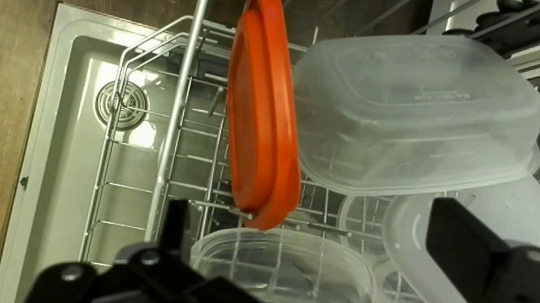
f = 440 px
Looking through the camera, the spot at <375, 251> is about 362 mm away.
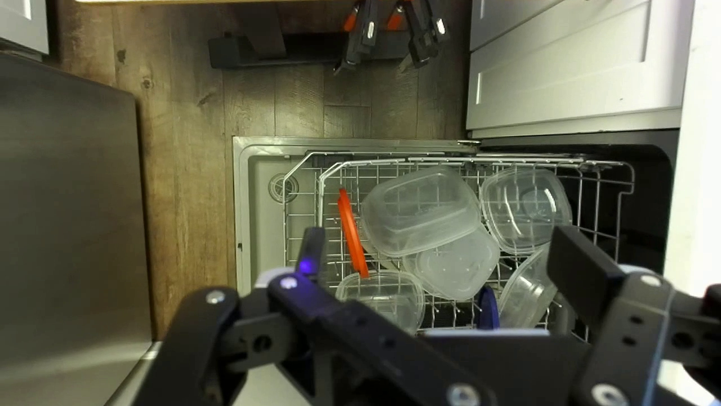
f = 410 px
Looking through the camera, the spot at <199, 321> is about 99 mm away.
